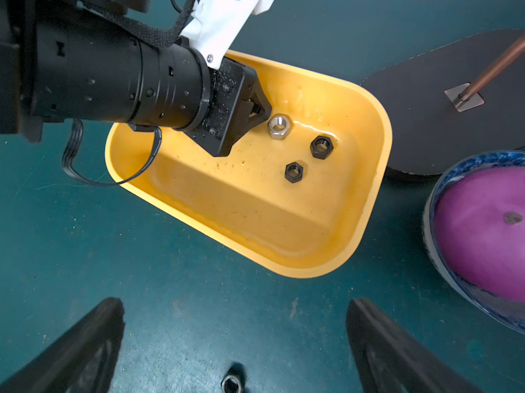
If the pink ball at (495, 214) tows the black nut at (321, 146) behind it, which way is the pair heading in the image, right or left? right
Which way do you tap the pink ball at (495, 214), left or right in this view, to close the gap between it and the black nut at (321, 146)? left
